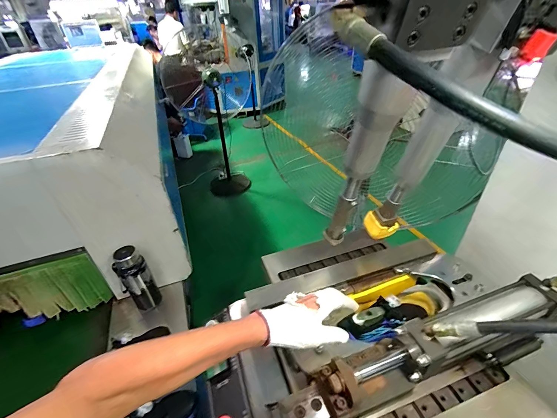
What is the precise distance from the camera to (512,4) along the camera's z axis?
30.7cm

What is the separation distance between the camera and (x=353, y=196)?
1.797 feet

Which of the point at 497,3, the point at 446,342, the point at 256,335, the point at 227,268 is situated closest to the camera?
the point at 497,3

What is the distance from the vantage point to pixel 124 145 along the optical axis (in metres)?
0.992

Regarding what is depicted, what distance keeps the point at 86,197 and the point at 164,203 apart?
19.6 cm

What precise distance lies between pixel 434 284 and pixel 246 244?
5.741 feet

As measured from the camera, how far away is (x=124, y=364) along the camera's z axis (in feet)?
1.135

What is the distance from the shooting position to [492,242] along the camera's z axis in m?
0.684

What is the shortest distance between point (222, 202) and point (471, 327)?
7.330ft

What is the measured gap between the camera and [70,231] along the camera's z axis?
2.646ft

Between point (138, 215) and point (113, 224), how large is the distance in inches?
2.92

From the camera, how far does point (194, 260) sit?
91.42 inches

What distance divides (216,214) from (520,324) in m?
2.247

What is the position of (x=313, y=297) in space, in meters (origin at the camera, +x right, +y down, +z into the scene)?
(0.057, 0.142, 0.454)

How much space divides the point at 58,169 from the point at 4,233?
0.261 metres

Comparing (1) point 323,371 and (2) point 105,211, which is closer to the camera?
(1) point 323,371

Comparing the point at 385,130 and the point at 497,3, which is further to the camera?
the point at 385,130

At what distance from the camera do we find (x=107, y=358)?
0.349 metres

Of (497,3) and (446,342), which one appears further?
(446,342)

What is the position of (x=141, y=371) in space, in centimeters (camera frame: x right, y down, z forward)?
(-16.9, 20.0, 34.7)

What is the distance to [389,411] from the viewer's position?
481mm

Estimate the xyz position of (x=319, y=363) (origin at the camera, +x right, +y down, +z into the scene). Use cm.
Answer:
(7.7, 29.2, 53.3)

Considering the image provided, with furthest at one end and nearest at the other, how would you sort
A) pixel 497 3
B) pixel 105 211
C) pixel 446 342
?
pixel 105 211
pixel 446 342
pixel 497 3
